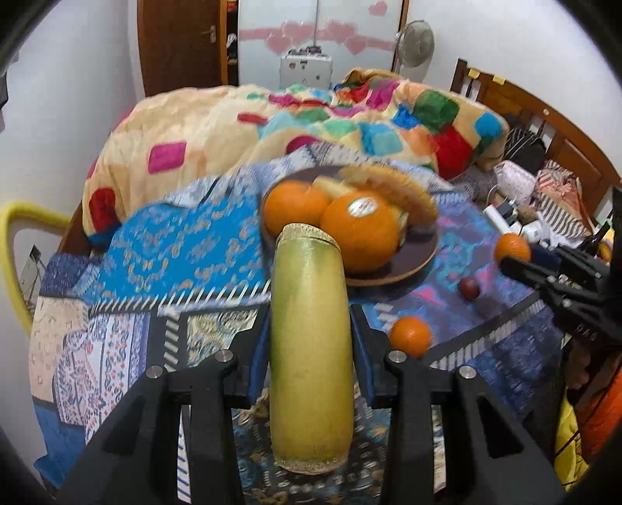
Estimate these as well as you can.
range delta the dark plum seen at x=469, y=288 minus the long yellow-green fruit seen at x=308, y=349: 4.0 inches
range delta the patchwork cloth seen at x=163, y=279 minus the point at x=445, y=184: -5.1 inches
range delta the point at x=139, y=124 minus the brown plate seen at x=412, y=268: 9.7 inches
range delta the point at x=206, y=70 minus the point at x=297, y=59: 18.1 inches
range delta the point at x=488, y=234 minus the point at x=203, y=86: -61.1 inches
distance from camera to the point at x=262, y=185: 15.9 inches
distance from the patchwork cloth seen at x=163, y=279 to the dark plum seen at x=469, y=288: 11.8 inches
